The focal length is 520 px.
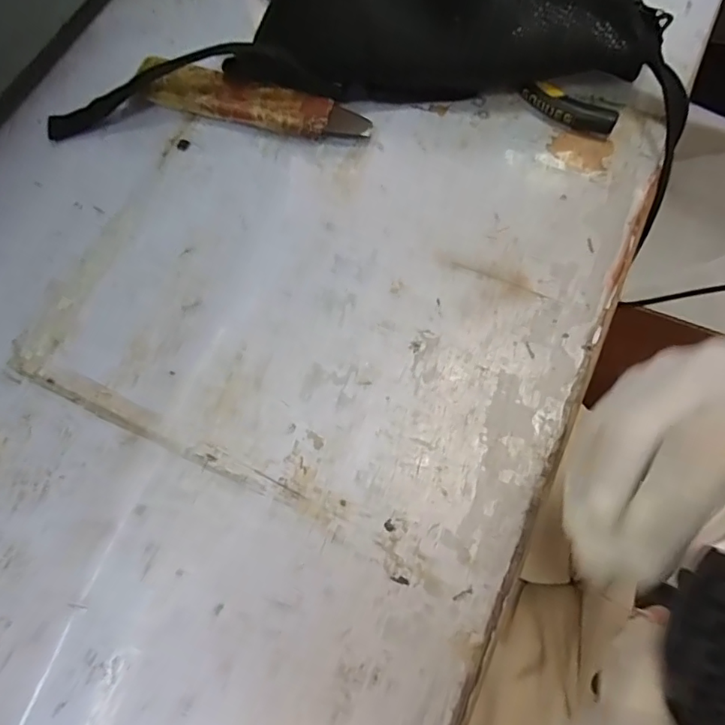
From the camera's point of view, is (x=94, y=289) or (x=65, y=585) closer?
(x=65, y=585)

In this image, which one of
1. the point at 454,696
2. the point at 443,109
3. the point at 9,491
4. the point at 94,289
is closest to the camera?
the point at 454,696

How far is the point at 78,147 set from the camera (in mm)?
391

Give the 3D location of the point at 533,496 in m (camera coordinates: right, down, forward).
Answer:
(0.097, 0.076, 0.294)

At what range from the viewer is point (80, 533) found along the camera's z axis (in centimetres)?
29.7

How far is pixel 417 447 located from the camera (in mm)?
306

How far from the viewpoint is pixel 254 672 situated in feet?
0.890

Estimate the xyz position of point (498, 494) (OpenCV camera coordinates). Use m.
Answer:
(0.077, 0.075, 0.295)

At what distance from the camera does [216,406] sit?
32.1 cm

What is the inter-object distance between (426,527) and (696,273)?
2.038 feet

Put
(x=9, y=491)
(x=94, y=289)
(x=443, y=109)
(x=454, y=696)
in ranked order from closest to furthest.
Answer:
(x=454, y=696) < (x=9, y=491) < (x=94, y=289) < (x=443, y=109)

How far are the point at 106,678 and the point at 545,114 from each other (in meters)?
0.451

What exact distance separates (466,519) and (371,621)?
7.5 centimetres

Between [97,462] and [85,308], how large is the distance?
10.5cm

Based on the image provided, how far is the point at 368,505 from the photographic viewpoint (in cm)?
29.7

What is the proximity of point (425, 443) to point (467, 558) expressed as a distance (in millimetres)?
67

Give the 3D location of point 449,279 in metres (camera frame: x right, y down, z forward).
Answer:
(0.057, -0.055, 0.343)

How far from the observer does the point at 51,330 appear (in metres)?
0.343

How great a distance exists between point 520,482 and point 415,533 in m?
0.067

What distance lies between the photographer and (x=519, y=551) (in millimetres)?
285

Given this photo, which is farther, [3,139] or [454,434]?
[3,139]

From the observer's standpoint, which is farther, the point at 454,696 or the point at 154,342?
the point at 154,342

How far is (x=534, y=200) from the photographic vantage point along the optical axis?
35.8 cm
